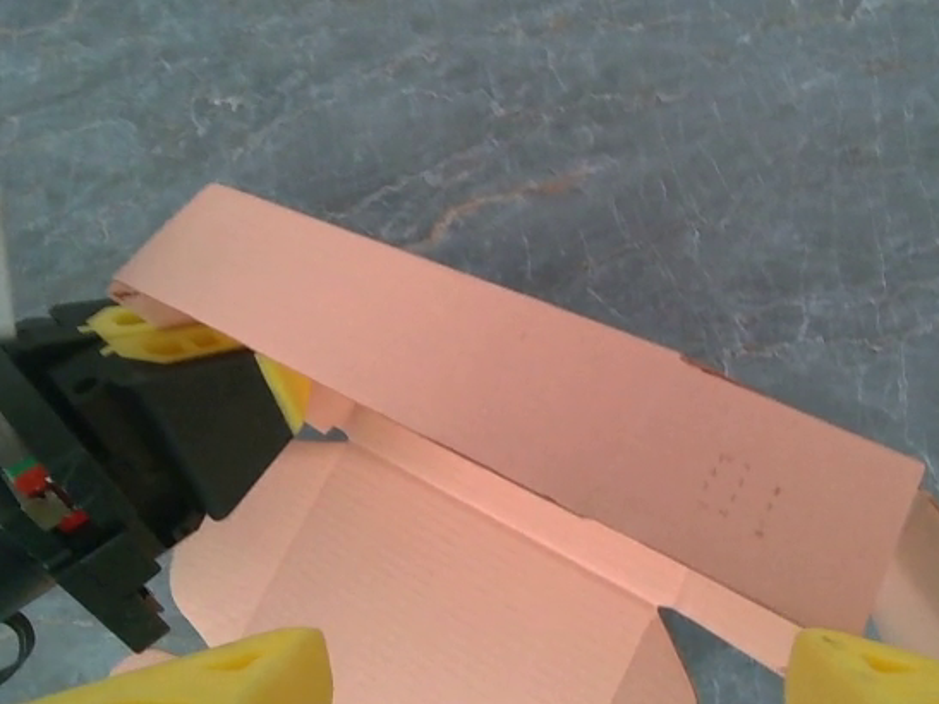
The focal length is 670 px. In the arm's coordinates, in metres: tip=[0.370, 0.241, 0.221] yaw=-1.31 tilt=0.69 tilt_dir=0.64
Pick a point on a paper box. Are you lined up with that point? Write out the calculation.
Paper box: pixel (543, 479)
Going straight down, the gripper lands at: (677, 584)
Error right in the picture ≈ -0.010 m
Error up in the picture ≈ 0.028 m
Picture right, in the arm's axes = (cos(yaw), sin(yaw)) = (cos(-1.31), sin(-1.31)) = (0.258, -0.966)
Picture up, in the arm's axes = (-sin(yaw), cos(yaw)) = (0.966, 0.258)
Move = error right × picture right + error up × picture up = -0.010 × (0.258, -0.966) + 0.028 × (0.966, 0.258) = (0.024, 0.017) m
Target = tip + move = (0.370, 0.241) + (0.024, 0.017) = (0.394, 0.258) m
Distance to move = √(0.024² + 0.017²) = 0.029 m
Lined up (within 0.02 m)? 0.029 ≥ 0.02, so no
